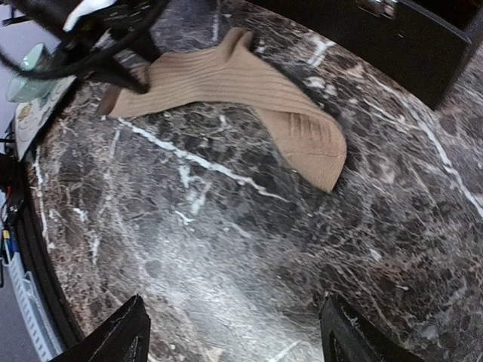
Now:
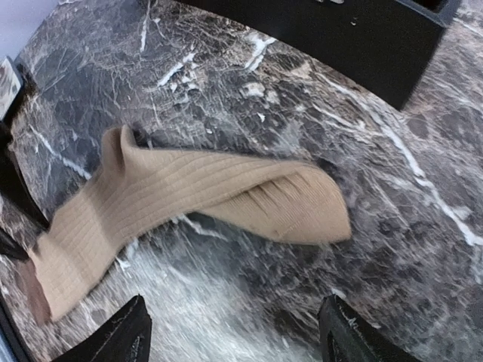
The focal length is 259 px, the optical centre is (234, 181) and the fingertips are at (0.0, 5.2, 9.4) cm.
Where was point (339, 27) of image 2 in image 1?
[388, 37]
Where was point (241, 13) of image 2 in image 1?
[306, 17]
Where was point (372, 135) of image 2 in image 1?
[410, 127]
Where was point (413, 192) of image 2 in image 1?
[441, 177]
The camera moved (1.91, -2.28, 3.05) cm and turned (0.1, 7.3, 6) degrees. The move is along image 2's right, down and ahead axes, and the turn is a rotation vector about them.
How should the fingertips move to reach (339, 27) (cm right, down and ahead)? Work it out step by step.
Same point in image 1: (388, 37)
Lens distortion: too large to triangulate
Depth by eye ~ 11.5 cm
Right of the camera ~ 5.7 cm
Down from the camera ~ -8.3 cm
From the fingertips = (right, down, depth) - fingertips = (5.7, -8.3, 11.5) - (0.0, 5.2, 9.4) = (5.7, -13.5, 2.1) cm
Is that point where the fingertips would close? no
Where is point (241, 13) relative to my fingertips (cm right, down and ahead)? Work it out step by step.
Same point in image 1: (306, 17)
Lens distortion: too large to triangulate
Depth by eye ~ 16.9 cm
Right of the camera ~ 0.6 cm
Down from the camera ~ -12.9 cm
From the fingertips = (right, down, depth) - fingertips = (0.6, -12.9, 16.9) - (0.0, 5.2, 9.4) = (0.6, -18.1, 7.5) cm
Is that point where the fingertips would close? no
